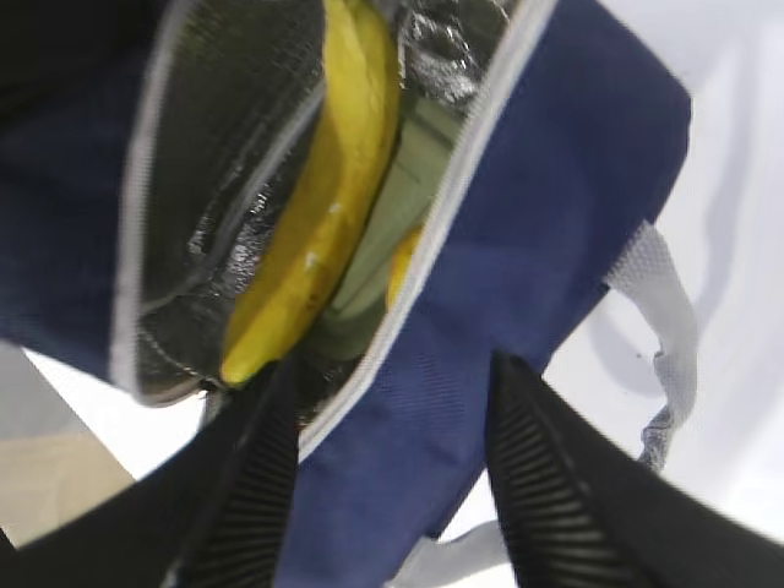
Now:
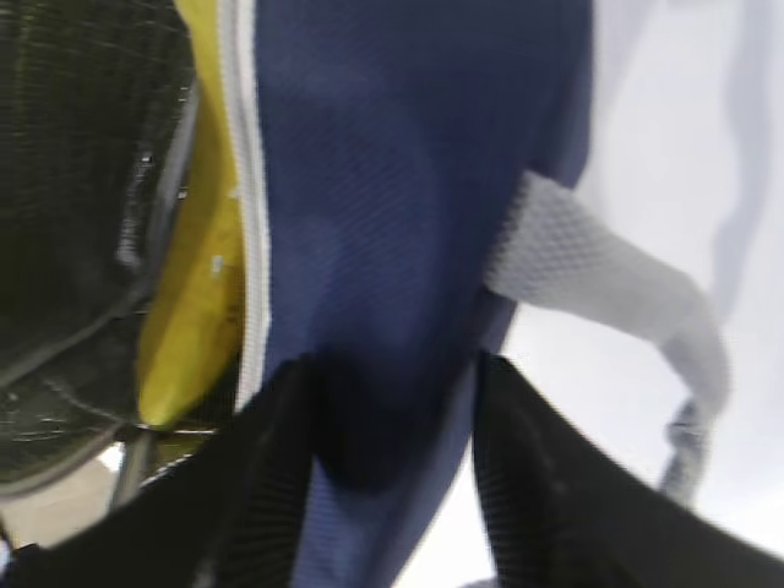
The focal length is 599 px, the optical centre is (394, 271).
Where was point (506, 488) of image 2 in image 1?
on the gripper
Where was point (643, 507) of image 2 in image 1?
on the gripper
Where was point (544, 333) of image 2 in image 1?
hidden
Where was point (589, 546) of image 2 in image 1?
on the gripper
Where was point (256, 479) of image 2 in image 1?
on the gripper
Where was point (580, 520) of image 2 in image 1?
on the gripper
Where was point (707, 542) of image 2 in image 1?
on the gripper
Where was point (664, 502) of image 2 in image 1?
on the gripper
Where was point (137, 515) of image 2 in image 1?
on the gripper
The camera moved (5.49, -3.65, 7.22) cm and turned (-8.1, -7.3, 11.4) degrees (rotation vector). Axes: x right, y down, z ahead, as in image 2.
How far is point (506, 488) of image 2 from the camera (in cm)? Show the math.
Same point in image 1: it moves with the camera, so can't triangulate
Depth by eye ~ 9.5 cm
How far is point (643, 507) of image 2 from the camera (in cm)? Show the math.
Same point in image 1: it moves with the camera, so can't triangulate
Depth by eye ~ 7.0 cm
